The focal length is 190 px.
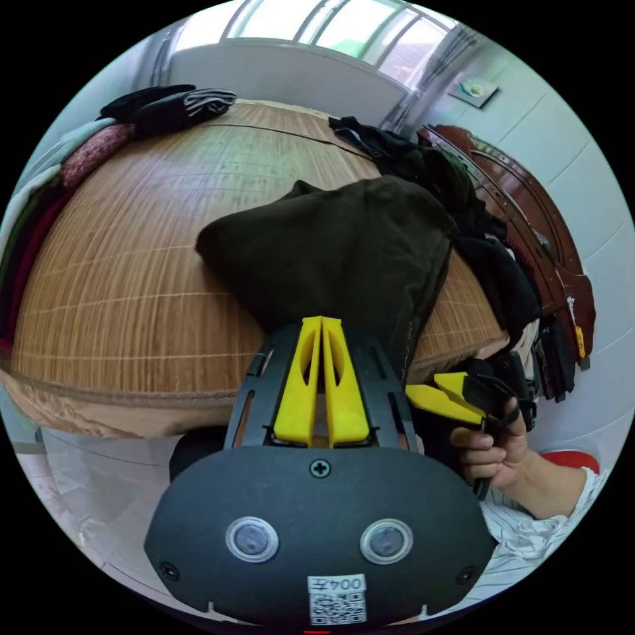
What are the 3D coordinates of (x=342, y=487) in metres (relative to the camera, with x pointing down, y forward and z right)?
(0.047, 0.041, 0.006)

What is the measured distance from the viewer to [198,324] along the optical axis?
178mm

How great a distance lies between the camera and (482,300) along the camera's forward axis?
47.7 centimetres

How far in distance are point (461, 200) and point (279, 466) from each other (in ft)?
2.763

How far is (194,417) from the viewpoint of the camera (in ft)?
0.510

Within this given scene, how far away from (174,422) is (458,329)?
0.514m

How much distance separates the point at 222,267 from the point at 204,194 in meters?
0.203

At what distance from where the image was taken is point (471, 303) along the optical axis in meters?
0.426

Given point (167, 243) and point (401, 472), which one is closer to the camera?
point (401, 472)

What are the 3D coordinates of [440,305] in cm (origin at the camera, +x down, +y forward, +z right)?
(-4.0, 34.5, 25.3)

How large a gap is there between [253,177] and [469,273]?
0.682 metres

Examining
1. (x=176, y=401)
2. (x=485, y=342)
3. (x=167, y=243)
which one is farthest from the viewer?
(x=485, y=342)

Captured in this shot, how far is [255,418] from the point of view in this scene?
0.065 meters

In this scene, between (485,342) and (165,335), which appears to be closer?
(165,335)

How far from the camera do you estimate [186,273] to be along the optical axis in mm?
191

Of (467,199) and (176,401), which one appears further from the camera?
(467,199)

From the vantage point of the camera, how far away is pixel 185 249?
199 mm

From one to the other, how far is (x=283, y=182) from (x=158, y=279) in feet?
1.015

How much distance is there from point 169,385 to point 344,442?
0.597 ft

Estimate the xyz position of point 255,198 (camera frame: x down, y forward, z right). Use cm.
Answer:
(-22.4, 27.7, -11.5)

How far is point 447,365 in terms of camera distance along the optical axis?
0.333m

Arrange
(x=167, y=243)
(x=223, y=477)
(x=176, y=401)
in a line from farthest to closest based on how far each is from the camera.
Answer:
(x=167, y=243) > (x=176, y=401) > (x=223, y=477)

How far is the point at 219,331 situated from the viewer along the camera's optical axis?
0.607 feet
